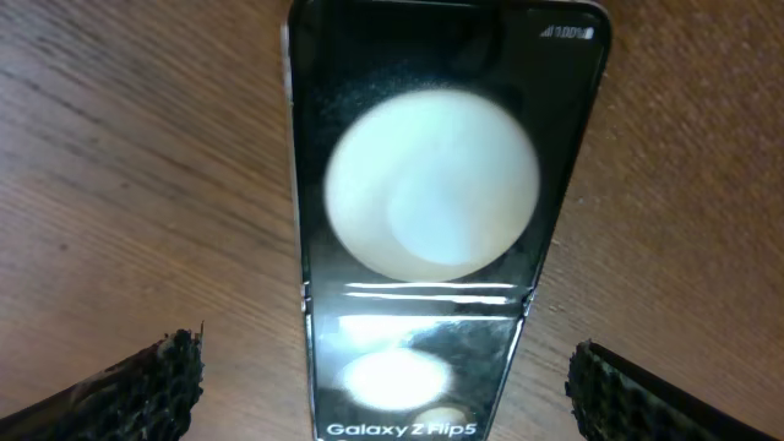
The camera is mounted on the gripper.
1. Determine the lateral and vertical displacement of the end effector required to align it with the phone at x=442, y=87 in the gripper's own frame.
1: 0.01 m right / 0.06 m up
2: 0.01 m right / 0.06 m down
1
